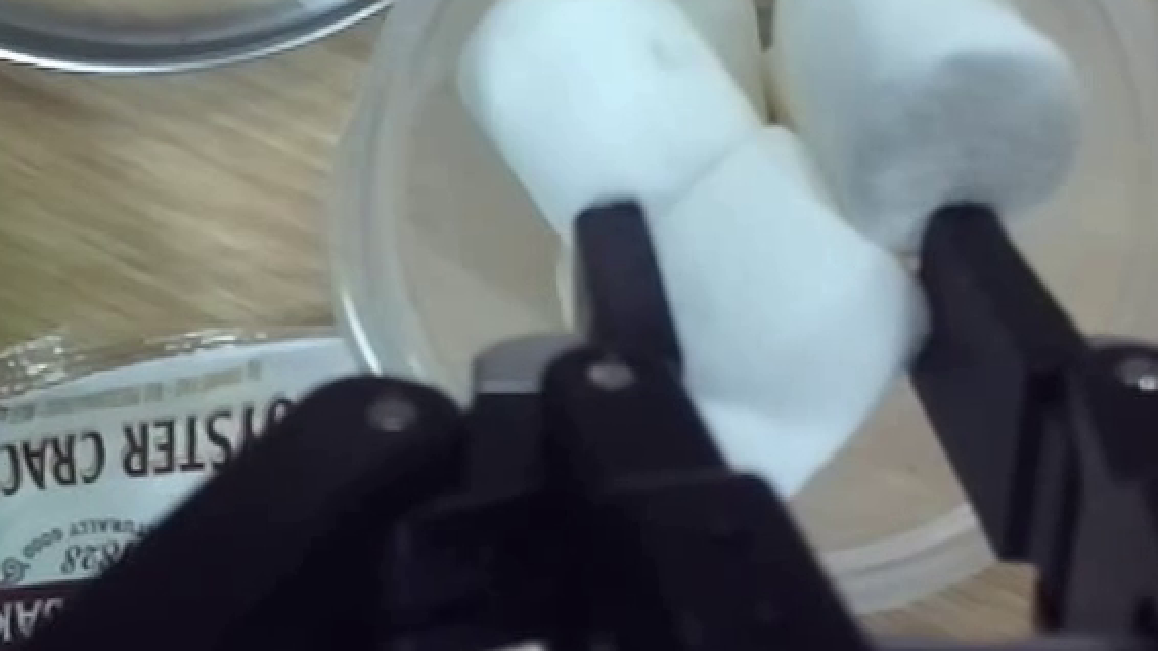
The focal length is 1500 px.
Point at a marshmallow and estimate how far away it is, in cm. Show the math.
Position in the image: (796, 301)
Opposite edges: (681, 200), (864, 423)
Apparent size = sqrt((864 - 681)**2 + (423 - 200)**2) = 288 px
Actual size ~ 3.0 cm
Distance = focal length * actual size / apparent size = 1500 * 3.0 / 288 = 15.6 cm
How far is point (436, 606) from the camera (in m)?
0.118
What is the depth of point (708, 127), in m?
0.163
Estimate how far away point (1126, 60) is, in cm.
17.5
